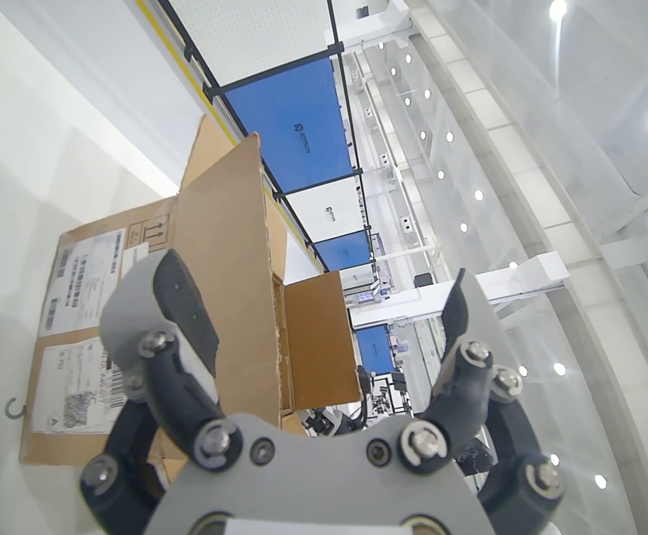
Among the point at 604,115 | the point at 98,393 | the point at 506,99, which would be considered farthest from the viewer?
the point at 506,99

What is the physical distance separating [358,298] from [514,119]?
176.94 inches

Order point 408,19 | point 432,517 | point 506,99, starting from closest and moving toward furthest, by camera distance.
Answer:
point 432,517, point 506,99, point 408,19

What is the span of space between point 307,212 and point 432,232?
13.840ft

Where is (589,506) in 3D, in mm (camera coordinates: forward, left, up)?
(4180, -4471, -4045)

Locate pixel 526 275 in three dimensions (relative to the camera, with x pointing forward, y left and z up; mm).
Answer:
(4516, -3333, -135)

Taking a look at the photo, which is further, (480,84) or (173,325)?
(480,84)

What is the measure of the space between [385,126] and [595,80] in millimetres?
4431

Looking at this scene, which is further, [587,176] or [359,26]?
[359,26]

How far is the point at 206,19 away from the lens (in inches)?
68.49

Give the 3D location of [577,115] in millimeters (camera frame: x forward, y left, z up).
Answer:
(3893, -3862, 2314)

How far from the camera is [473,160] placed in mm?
5569

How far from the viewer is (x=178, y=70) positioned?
70.83 inches

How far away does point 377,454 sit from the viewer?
6.1cm

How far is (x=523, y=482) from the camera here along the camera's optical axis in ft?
0.205

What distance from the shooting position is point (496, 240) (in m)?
5.393

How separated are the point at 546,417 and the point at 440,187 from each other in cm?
517.9

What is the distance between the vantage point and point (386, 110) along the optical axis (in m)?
7.226

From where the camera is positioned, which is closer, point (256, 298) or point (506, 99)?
point (256, 298)

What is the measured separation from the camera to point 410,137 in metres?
7.097

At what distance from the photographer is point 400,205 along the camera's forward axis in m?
6.885

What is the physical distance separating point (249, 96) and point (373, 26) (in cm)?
546.3

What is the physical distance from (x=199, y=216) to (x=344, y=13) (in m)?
8.472
